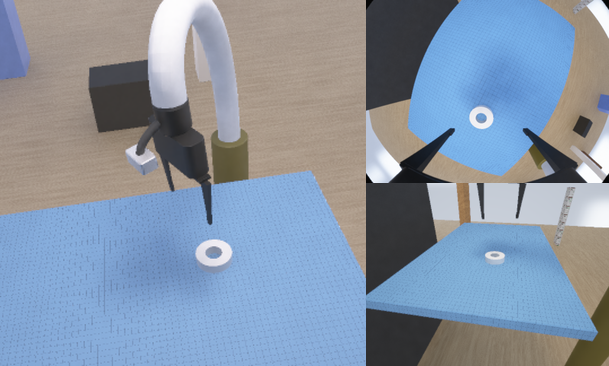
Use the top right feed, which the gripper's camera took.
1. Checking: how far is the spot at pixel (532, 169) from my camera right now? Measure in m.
1.236
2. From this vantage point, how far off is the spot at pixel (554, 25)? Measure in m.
0.221
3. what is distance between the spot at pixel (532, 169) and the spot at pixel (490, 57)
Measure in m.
2.205
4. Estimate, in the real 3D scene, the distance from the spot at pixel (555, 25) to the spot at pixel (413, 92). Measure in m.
0.612
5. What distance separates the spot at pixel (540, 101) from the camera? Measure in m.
0.253
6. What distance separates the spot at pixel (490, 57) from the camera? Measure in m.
0.247
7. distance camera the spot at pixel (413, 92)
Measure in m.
0.269
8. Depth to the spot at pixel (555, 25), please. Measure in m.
0.221
